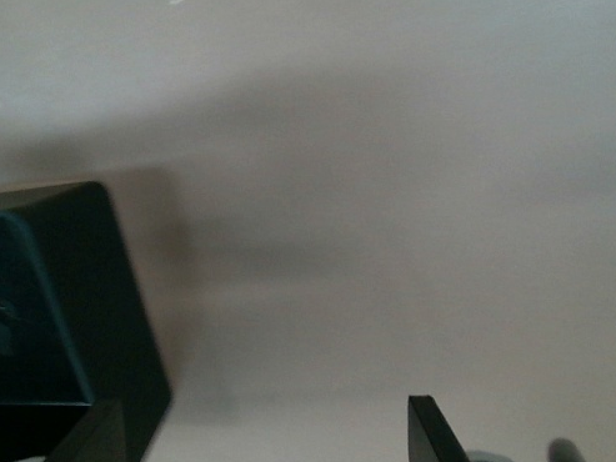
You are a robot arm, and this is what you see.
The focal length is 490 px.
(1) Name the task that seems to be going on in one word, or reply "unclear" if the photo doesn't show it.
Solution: Unclear
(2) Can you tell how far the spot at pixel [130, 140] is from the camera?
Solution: about 360 millimeters
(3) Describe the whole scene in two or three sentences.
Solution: A dark, box-like object with a rounded corner is partly in view at the left, casting soft shadows on a plain, pale grey surface. Most of the surface is empty, and the image is dim and slightly blurry. Dark shapes that may be parts of the gripper poke in along the bottom edge.
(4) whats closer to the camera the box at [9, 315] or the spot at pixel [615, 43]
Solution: the spot at pixel [615, 43]
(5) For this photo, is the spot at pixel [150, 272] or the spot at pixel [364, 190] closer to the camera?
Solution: the spot at pixel [364, 190]
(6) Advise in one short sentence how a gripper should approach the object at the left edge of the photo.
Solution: Move the camera to see the whole object before trying to grip it by a side wall.
